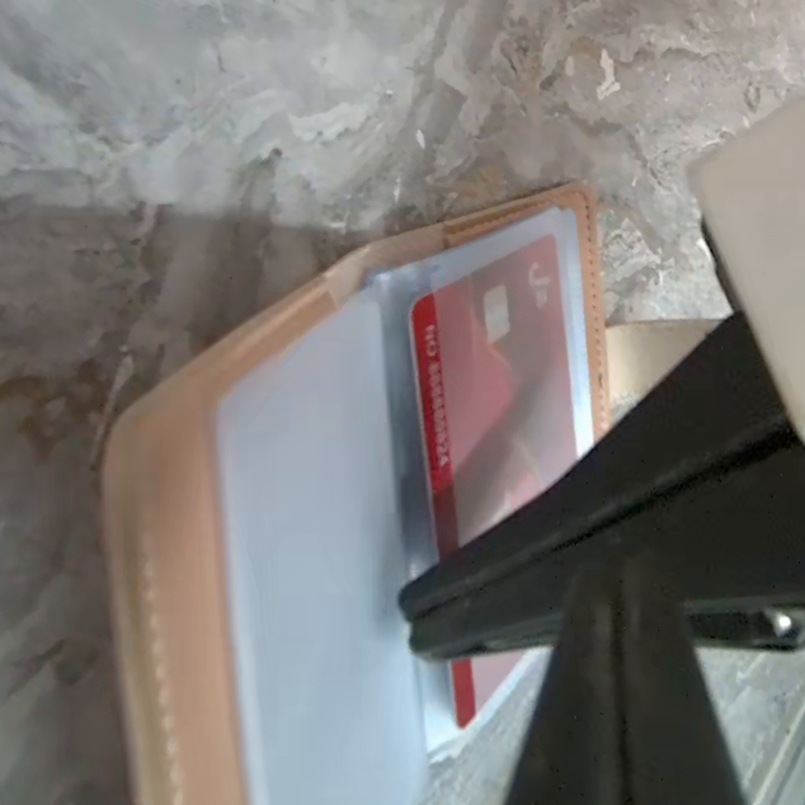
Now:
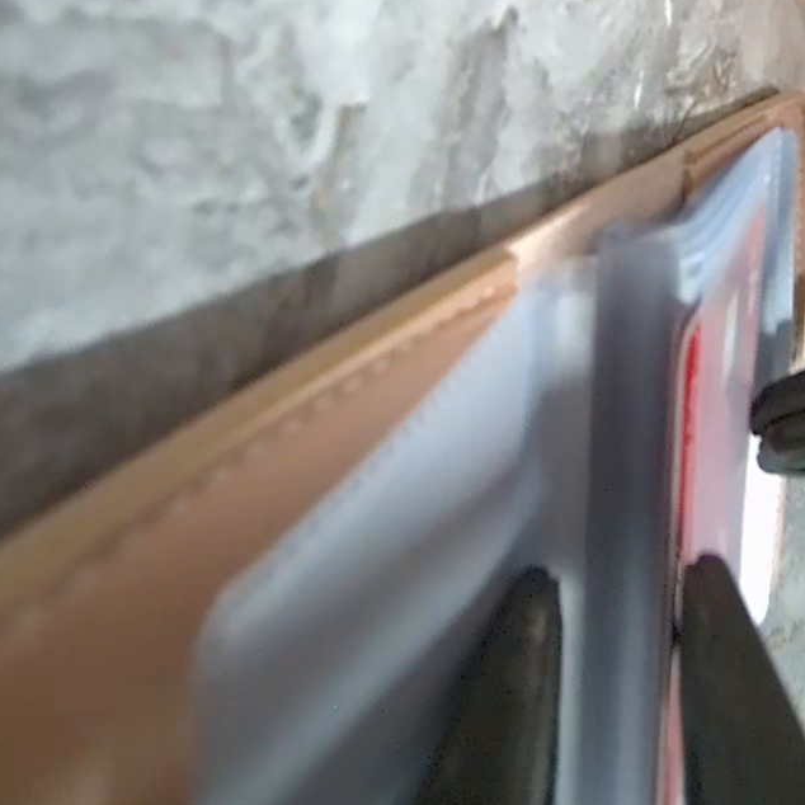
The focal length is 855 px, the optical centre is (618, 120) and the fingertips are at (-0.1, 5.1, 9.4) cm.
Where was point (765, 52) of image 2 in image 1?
[538, 158]
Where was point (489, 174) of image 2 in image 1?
[267, 241]
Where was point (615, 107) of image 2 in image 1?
[375, 200]
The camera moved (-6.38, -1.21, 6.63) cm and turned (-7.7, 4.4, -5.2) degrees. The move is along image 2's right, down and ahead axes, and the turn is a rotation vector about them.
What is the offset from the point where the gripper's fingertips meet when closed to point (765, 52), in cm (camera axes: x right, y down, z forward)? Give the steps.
Match in image 1: (538, 158)
Lens distortion: small
With the camera's turn undone = (538, 158) rotated by (7.7, -4.4, 5.2) degrees = (473, 32)
Disparity in x = 473 - 765 = -292 px
Pixels from centre = 473 - 618 = -145 px
Depth = (focal length * move right - pixels from centre * move ahead) / disparity = (855 * (-6.38) - (-145) * 6.63) / (-292) = (-5454.9 - (-961.35)) / (-292) = -4493.55 / (-292) = 15.4 cm
Right of the camera = (x - centre x) * depth / focal length = (765 - 618) * 15.4 / 855 = 2.6 cm
Down from the camera = (y - centre y) * depth / focal length = (52 - 120) * 15.4 / 855 = -1.2 cm
Offset = (right, down, depth) - fingertips = (2.6, -1.2, 15.4) - (-0.1, 5.1, 9.4) = (2.7, -6.3, 6.0) cm
Is that point where the fingertips would close? no
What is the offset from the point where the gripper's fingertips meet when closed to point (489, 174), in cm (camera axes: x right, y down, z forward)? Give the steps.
Match in image 1: (267, 241)
Lens distortion: small
With the camera's turn undone = (267, 241) rotated by (7.7, -4.4, 5.2) degrees = (186, 91)
Disparity in x = 186 - 489 = -303 px
Pixels from centre = 186 - 618 = -432 px
Depth = (focal length * move right - pixels from centre * move ahead) / disparity = (855 * (-6.38) - (-432) * 6.63) / (-303) = (-5454.9 - (-2864.16)) / (-303) = -2590.74 / (-303) = 8.6 cm
Right of the camera = (x - centre x) * depth / focal length = (489 - 618) * 8.6 / 855 = -1.3 cm
Down from the camera = (y - centre y) * depth / focal length = (174 - 120) * 8.6 / 855 = 0.5 cm
Offset = (right, down, depth) - fingertips = (-1.3, 0.5, 8.6) - (-0.1, 5.1, 9.4) = (-1.2, -4.6, -0.8) cm
Is that point where the fingertips would close? no
